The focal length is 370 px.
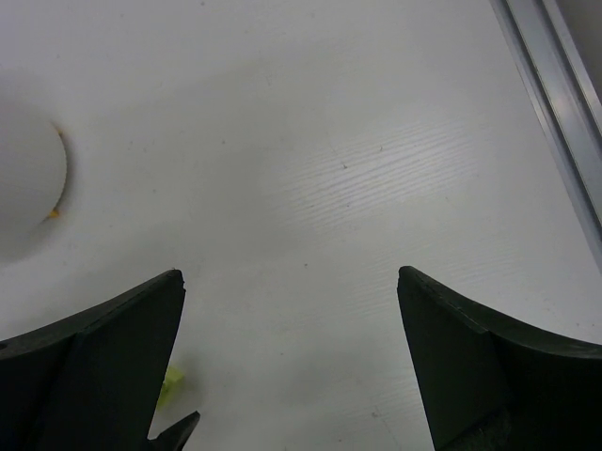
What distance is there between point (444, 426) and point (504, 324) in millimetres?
36

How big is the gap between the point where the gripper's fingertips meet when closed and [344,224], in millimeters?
205

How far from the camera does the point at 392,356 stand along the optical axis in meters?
0.333

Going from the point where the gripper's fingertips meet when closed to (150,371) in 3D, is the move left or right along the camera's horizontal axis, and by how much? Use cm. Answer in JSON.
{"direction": "left", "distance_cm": 4.3}

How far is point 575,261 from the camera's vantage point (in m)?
0.318

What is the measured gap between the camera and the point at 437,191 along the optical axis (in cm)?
33.9

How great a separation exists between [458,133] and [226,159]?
22.2cm

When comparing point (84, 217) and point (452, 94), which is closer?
point (452, 94)

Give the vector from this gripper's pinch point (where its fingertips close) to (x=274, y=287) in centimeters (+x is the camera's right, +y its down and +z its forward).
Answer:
(-2.2, 3.7, 20.4)

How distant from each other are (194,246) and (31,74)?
276 mm

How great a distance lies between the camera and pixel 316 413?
0.338 m

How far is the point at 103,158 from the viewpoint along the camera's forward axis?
0.389 metres

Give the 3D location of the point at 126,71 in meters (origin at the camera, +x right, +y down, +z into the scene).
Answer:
(-0.188, -0.167, 0.393)

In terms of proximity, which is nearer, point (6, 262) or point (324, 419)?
point (324, 419)

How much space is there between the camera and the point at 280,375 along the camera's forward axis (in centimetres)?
34.6

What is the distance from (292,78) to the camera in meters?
0.367

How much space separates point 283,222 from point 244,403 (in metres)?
0.175

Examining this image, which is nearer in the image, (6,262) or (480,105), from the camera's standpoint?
(480,105)

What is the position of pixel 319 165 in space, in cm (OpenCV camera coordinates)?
(1.6, -6.0, 35.6)

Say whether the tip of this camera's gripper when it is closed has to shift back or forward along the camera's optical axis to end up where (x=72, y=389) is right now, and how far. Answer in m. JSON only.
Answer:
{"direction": "back", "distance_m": 0.071}

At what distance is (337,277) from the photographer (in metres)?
0.345

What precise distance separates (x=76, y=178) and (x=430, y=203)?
1.188 feet

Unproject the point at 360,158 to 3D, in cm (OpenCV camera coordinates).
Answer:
(5.5, -6.6, 35.1)

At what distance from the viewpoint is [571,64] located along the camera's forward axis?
0.336 meters

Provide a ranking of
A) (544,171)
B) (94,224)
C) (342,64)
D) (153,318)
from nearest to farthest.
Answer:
(153,318)
(544,171)
(342,64)
(94,224)

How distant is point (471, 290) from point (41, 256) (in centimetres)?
43.3

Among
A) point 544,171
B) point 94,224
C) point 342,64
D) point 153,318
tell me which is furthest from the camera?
point 94,224
